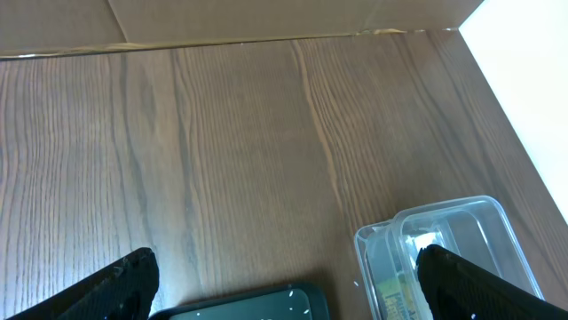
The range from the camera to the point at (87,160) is 0.358 m.
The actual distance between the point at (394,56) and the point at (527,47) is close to 0.203 m.
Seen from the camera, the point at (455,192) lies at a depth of 0.429 m.
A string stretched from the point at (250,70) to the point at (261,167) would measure 0.161 m.
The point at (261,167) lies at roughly 0.392 m from the camera.
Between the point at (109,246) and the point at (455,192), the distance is 0.470 m.
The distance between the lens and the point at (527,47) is 0.460 m.
